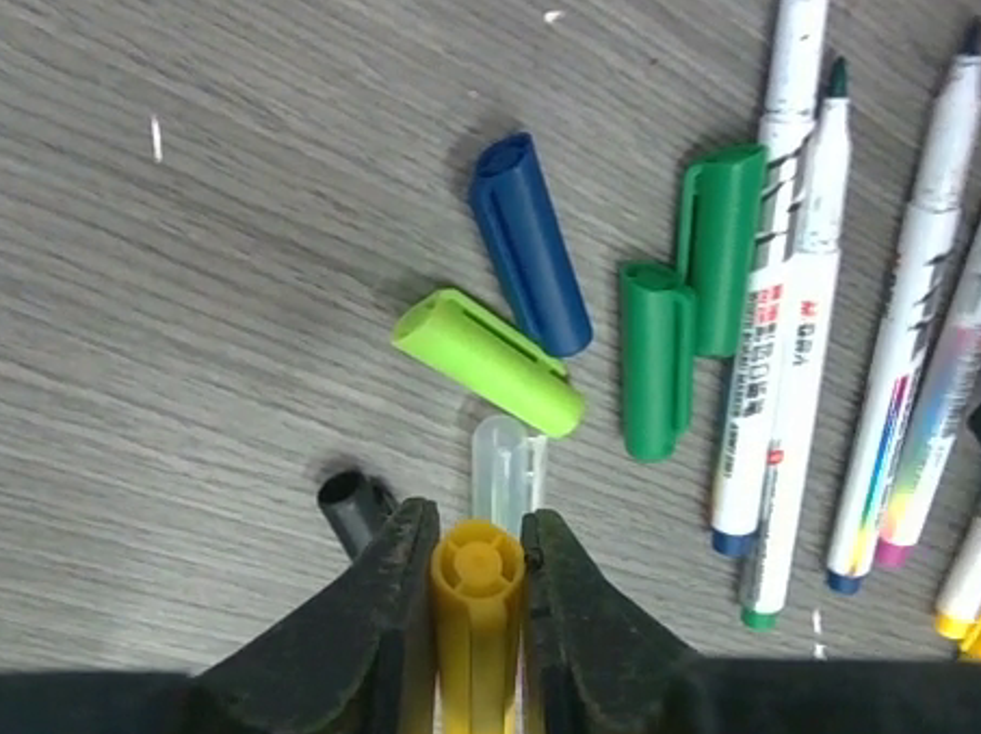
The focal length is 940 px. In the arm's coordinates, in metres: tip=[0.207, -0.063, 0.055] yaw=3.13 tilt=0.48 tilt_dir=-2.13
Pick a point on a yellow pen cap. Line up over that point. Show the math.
Yellow pen cap: pixel (479, 568)
Spot straight below the gripper: (417, 403)
Offset right in the image ≈ -0.006 m (measured in the arm's xy plane; from this camera angle, the point appears right of the landing spot)
Offset up in the image ≈ 0.012 m (measured in the arm's xy plane; from this camera angle, the point appears below the landing spot)
Image right, in the arm's axes = (cos(yaw), sin(yaw)) = (cos(3.13), sin(3.13)) = (-1.000, 0.012)
Image up, in the arm's axes = (-sin(yaw), cos(yaw)) = (-0.012, -1.000)
Move = offset right × image right + offset up × image up = -0.006 × (-1.000, 0.012) + 0.012 × (-0.012, -1.000) = (0.006, -0.012) m
New position = tip + move = (0.207, -0.063) + (0.006, -0.012) = (0.213, -0.075) m
Length of the move = √(0.006² + (-0.012)²) = 0.013 m
Already lined up (within 0.02 m)? 0.013 < 0.02, so yes
